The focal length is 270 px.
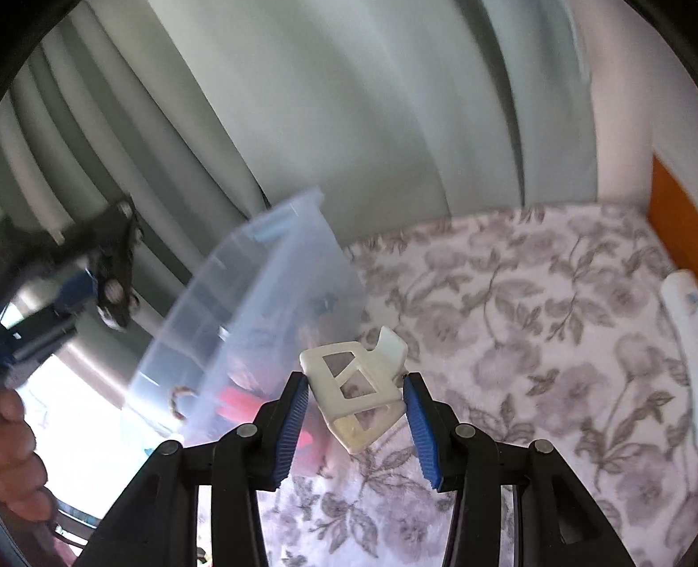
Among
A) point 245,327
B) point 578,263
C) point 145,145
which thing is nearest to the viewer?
point 245,327

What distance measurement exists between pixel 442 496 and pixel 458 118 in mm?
376

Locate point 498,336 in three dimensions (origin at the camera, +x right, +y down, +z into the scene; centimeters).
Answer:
(15.0, 5.1, 23.9)

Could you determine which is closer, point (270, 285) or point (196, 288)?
point (270, 285)

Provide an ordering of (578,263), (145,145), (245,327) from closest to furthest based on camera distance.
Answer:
1. (245,327)
2. (578,263)
3. (145,145)

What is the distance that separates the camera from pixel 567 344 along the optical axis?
189mm

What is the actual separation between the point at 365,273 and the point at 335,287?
125mm

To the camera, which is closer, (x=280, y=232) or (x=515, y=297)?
(x=515, y=297)

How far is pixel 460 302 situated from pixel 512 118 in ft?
0.772

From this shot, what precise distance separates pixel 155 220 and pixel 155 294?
11.9 centimetres

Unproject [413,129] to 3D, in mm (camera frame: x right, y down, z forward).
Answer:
(79, -194, 295)

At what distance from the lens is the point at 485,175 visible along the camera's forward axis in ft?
0.995

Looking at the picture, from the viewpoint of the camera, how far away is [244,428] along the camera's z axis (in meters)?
0.073

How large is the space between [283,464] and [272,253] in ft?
1.173

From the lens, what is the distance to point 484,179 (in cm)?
30.9

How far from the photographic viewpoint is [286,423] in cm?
8.0

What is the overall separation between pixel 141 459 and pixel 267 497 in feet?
0.580

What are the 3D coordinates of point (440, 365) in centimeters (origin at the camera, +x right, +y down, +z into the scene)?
(9.2, 8.1, 25.2)

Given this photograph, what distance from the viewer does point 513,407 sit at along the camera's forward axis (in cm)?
18.4

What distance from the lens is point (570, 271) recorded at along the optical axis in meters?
0.234

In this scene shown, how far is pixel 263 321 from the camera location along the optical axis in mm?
195

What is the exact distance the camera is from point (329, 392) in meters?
0.119

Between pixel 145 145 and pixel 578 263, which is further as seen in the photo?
pixel 145 145
